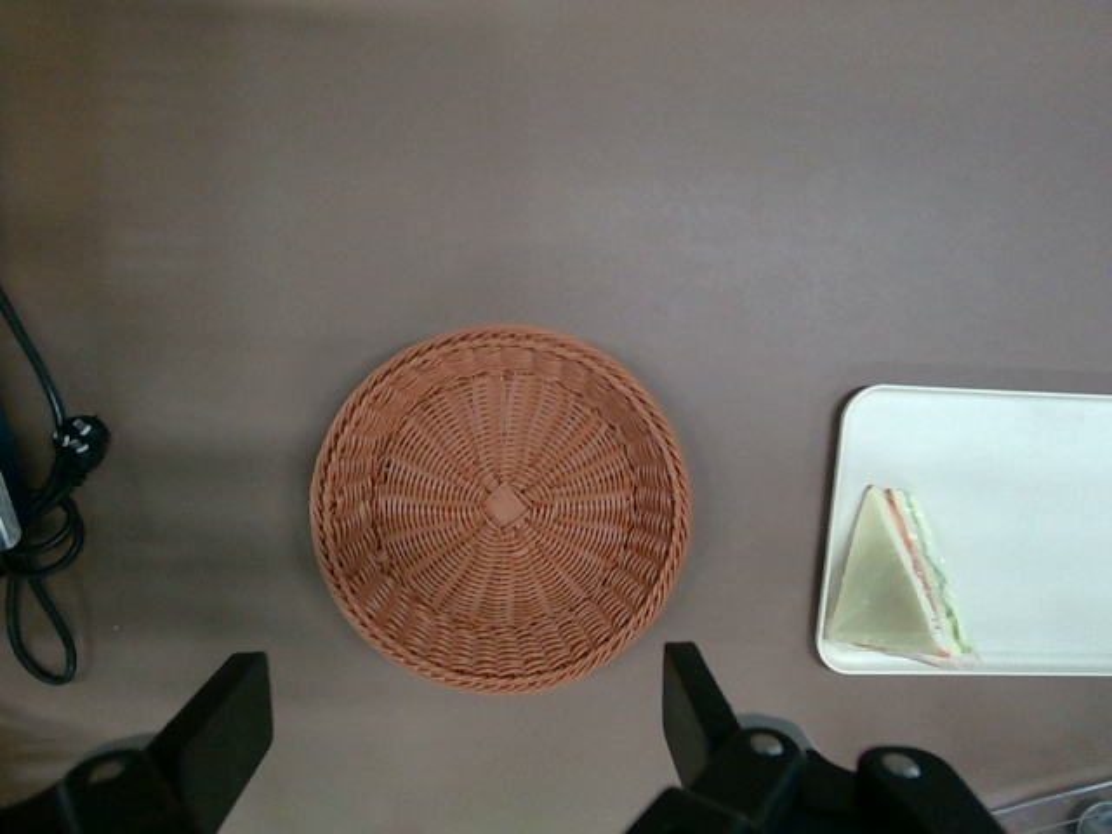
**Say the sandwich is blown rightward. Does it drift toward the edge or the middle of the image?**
the edge

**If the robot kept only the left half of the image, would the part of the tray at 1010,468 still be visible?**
no

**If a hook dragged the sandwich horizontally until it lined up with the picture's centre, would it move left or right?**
left

